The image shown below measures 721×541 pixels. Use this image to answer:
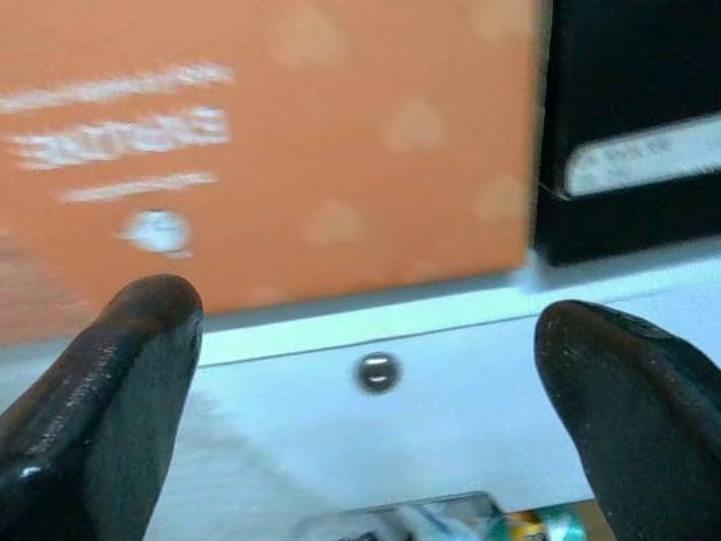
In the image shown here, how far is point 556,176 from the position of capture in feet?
0.690

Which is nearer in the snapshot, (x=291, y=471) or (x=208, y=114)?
(x=208, y=114)

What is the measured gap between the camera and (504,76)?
0.630ft

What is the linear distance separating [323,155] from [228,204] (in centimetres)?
4.1

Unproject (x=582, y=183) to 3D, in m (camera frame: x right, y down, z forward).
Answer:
(0.086, -0.034, 0.212)

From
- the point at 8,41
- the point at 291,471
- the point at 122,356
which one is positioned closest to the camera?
the point at 122,356

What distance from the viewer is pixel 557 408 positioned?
97mm

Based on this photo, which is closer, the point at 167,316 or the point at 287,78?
the point at 167,316

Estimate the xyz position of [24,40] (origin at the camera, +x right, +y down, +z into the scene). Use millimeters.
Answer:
(-108, -74, 170)

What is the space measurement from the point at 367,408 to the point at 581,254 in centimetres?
12.6

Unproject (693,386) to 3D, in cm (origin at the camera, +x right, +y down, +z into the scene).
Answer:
(4.0, 1.4, 6.5)

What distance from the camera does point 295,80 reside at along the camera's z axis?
18.5 cm

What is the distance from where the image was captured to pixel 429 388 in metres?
0.271

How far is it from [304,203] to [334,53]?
0.183 feet

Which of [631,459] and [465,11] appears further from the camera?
[465,11]

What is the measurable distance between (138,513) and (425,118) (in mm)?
163

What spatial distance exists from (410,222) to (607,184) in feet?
0.254

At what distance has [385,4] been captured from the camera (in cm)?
17.6

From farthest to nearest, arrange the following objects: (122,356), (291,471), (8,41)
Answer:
1. (291,471)
2. (8,41)
3. (122,356)

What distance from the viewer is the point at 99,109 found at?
182 millimetres

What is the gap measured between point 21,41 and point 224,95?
65mm

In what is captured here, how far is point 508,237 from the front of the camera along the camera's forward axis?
22.7cm

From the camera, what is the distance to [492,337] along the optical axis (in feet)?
0.845
